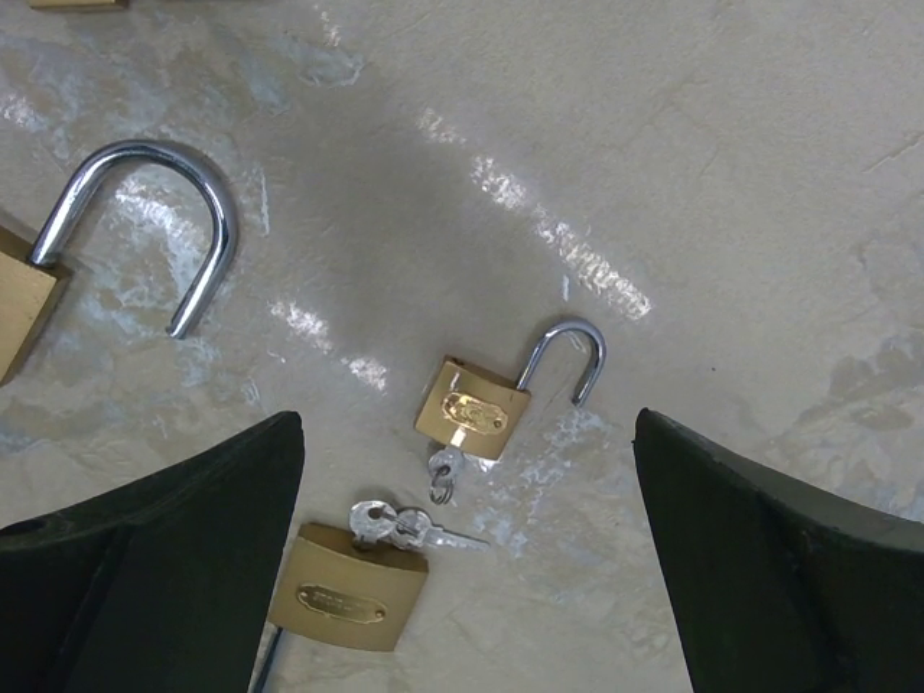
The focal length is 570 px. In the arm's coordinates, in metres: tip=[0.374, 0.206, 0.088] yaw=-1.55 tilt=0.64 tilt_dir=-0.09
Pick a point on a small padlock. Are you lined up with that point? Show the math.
Small padlock: pixel (472, 410)
Where the gripper would land, going straight down: (455, 360)
Offset right in the image ~ 0.007 m
Offset up in the image ~ -0.019 m
Image right, in the arm's axes = (cos(yaw), sin(yaw)) = (cos(-1.55), sin(-1.55)) = (0.021, -1.000)
Image up, in the arm's axes = (-sin(yaw), cos(yaw)) = (1.000, 0.021)
Move = offset right * image right + offset up * image up = 0.007 * (0.021, -1.000) + (-0.019) * (1.000, 0.021) = (-0.019, -0.007) m
Goal = tip + move = (0.374, 0.206) + (-0.019, -0.007) = (0.355, 0.199) m
Length of the move = sqrt((-0.019)**2 + (-0.007)**2) = 0.02025 m
Lined up (within 0.02 m)? 0.02025 >= 0.02, so no
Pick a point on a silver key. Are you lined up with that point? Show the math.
Silver key: pixel (415, 530)
Where the gripper would land, going straight down: (455, 360)
Offset right in the image ~ -0.018 m
Offset up in the image ~ -0.078 m
Image right, in the arm's axes = (cos(yaw), sin(yaw)) = (cos(-1.55), sin(-1.55)) = (0.021, -1.000)
Image up, in the arm's axes = (-sin(yaw), cos(yaw)) = (1.000, 0.021)
Move = offset right * image right + offset up * image up = -0.018 * (0.021, -1.000) + (-0.078) * (1.000, 0.021) = (-0.078, 0.016) m
Goal = tip + move = (0.374, 0.206) + (-0.078, 0.016) = (0.296, 0.222) m
Length of the move = sqrt((-0.078)**2 + 0.016**2) = 0.080 m
Lined up (within 0.02 m)? 0.080 >= 0.02, so no
